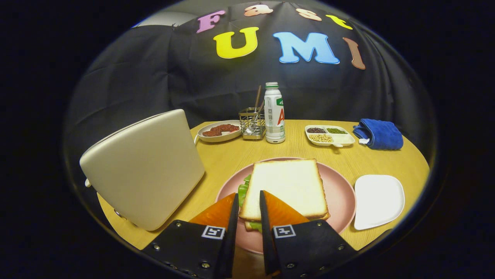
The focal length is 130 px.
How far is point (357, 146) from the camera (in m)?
0.300
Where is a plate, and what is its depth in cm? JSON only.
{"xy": [339, 191], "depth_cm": 16.0}
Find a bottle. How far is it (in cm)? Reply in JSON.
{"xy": [273, 102], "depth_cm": 33.5}
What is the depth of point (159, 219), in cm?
12.9
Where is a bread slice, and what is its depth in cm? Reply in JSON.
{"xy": [289, 178], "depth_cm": 17.6}
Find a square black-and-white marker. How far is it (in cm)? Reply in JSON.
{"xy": [214, 233], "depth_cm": 6.0}
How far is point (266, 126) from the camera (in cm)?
38.8
